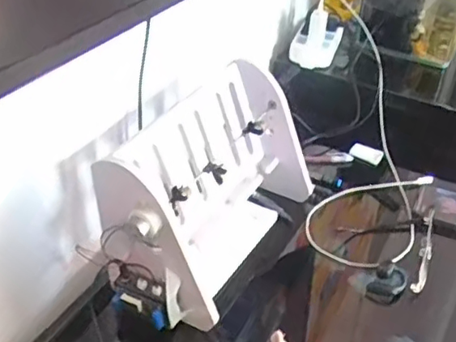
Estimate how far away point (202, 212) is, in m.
0.612
